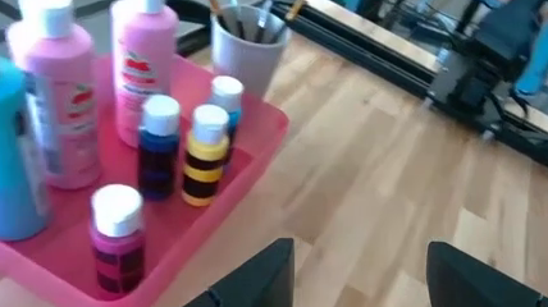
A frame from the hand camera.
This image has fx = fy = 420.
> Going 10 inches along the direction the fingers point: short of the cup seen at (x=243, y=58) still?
Yes.
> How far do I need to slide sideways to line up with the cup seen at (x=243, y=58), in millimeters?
96 millimeters to the left.
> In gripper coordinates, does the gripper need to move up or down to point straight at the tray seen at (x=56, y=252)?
Down.
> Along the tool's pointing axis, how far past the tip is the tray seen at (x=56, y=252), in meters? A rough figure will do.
0.19 meters.
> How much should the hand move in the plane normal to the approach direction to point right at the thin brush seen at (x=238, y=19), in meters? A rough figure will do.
0.11 meters to the left, 0.08 meters up.
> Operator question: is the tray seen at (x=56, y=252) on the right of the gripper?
No.
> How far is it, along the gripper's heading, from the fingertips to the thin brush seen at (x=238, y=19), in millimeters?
405 millimeters.
